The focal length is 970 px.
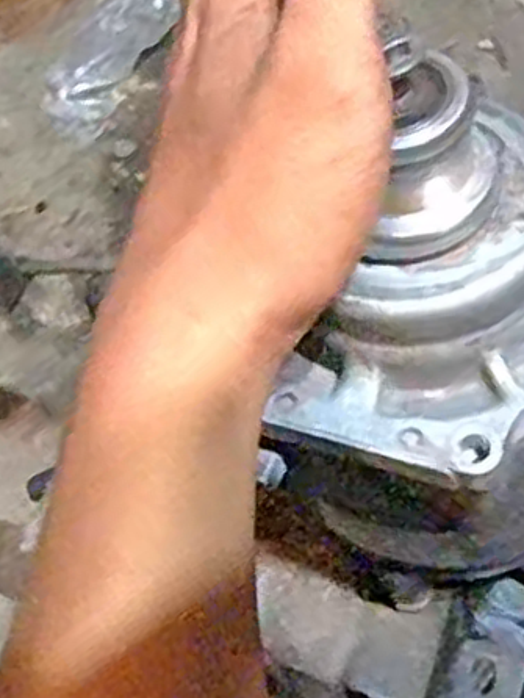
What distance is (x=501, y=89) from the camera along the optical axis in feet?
3.25

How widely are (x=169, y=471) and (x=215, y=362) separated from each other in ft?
0.08

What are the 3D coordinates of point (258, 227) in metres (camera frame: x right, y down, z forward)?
(-0.001, -0.025, 0.197)

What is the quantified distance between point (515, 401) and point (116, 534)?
10.4cm

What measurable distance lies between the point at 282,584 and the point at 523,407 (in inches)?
6.22

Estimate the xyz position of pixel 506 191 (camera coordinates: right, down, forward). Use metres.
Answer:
(0.061, -0.039, 0.238)

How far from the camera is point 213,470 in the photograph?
7.66 inches

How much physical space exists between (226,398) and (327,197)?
4.5 centimetres

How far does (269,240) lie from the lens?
196 millimetres

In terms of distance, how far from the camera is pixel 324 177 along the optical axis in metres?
0.19

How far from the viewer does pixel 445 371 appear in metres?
0.24

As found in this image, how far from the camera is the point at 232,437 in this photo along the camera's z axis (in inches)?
7.83

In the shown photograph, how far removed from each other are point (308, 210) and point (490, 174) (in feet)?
0.21

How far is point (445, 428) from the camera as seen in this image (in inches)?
9.27

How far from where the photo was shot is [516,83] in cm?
99.4

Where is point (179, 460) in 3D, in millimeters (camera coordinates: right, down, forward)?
(-16, 21, 189)

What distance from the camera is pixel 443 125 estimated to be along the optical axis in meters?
0.21

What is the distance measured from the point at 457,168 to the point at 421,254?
0.02m
